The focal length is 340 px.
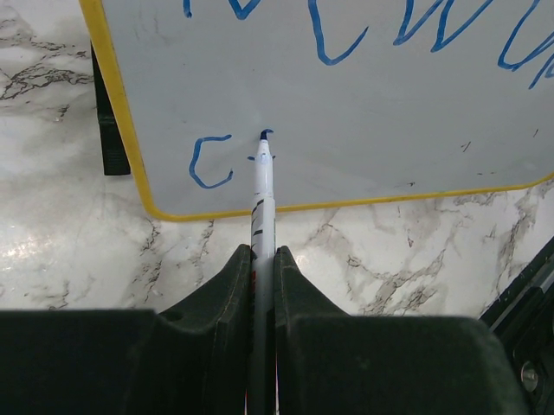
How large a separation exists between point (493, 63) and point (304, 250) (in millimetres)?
156

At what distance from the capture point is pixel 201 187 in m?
0.177

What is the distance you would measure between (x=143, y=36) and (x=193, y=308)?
3.35 inches

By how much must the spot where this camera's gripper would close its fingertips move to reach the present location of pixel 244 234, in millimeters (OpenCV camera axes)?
(-17, -3, 76)

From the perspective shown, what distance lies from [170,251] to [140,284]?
0.081 ft

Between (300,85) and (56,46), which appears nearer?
(300,85)

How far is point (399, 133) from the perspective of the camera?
0.580 ft

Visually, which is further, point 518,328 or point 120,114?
point 518,328

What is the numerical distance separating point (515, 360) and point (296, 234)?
11.23 inches

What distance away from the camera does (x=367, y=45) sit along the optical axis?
127 millimetres

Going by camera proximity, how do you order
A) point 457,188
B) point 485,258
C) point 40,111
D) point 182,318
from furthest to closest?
point 485,258 > point 457,188 > point 40,111 > point 182,318

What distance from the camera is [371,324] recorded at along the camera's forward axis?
0.114 ft

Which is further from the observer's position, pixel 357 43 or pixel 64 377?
pixel 357 43

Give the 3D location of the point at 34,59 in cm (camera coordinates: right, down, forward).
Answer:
(-13.2, -8.2, 18.0)

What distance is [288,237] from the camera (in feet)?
0.794

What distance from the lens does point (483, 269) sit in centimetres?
35.0

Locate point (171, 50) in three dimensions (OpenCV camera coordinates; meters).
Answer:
(-0.036, -0.054, 0.112)

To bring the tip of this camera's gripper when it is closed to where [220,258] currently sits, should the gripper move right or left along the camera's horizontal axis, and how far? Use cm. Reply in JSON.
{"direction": "left", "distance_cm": 3.1}

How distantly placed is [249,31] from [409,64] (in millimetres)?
70

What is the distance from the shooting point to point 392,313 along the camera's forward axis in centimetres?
28.0

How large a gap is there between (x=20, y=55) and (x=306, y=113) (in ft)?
0.515

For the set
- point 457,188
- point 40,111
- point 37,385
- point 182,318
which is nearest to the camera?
point 37,385

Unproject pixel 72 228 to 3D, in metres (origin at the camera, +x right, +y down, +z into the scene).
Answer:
(-0.110, 0.009, 0.178)

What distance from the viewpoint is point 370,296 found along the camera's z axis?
27.1 cm

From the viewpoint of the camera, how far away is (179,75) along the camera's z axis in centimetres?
12.0

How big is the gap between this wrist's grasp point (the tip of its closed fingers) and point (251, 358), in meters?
0.050

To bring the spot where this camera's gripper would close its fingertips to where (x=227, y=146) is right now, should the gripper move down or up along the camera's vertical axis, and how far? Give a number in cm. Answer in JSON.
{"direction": "up", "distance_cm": 4.9}
